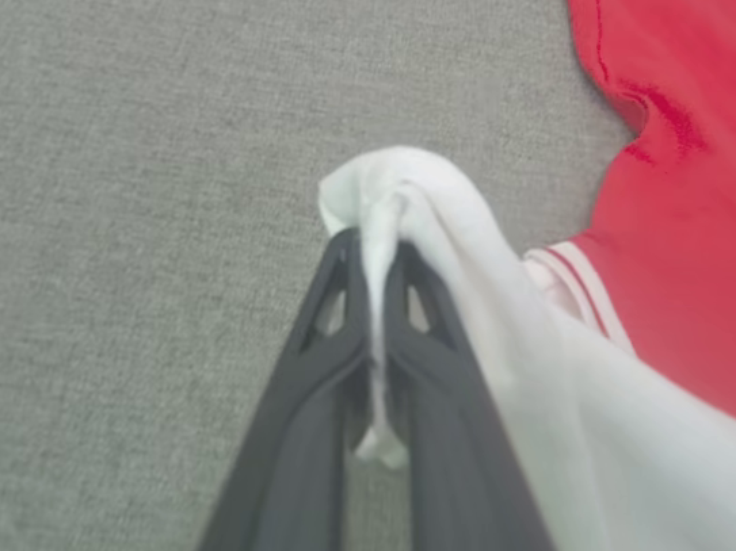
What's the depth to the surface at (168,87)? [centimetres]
21.5 centimetres

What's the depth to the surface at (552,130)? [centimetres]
22.0 centimetres

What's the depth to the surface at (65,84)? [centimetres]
21.2 centimetres

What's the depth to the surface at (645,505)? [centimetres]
12.4 centimetres

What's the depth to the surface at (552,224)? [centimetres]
20.3 centimetres

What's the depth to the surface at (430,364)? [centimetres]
7.7 centimetres

